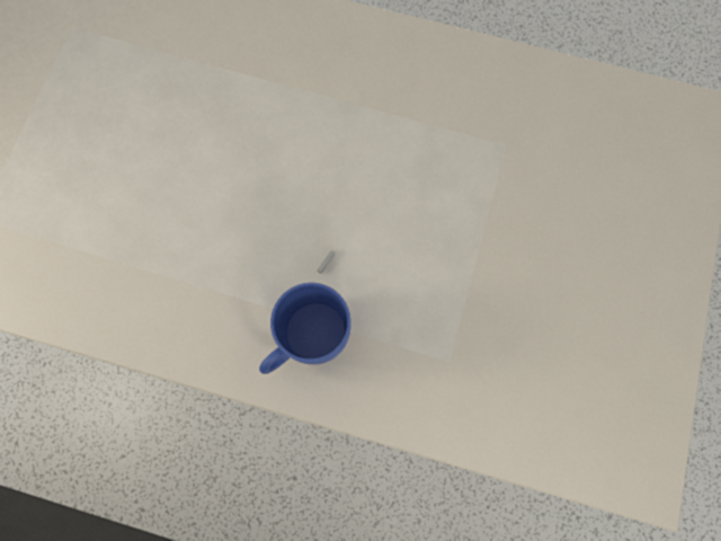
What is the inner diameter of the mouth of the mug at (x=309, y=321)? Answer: 7.6cm.
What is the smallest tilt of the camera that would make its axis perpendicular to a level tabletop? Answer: 14°.
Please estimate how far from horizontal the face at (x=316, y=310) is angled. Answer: 2°.
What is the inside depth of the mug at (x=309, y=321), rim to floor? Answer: 7.3cm.
